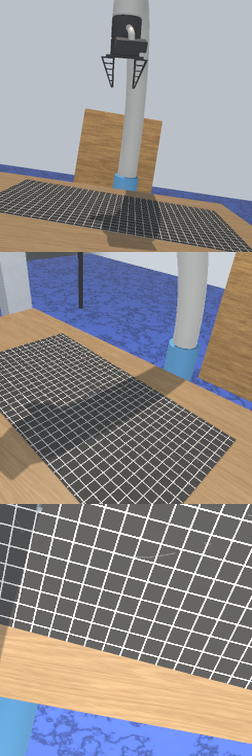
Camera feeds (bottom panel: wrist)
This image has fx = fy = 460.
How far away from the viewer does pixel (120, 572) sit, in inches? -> The camera is 15.2 in from pixel (120, 572).
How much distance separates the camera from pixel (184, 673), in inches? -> The camera is 17.4 in from pixel (184, 673).
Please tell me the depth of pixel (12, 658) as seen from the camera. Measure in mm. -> 432 mm.
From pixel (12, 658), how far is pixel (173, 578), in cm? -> Around 16.8 cm.
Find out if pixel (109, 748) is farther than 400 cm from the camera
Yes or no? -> No.
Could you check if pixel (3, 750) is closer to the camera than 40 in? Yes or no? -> Yes.
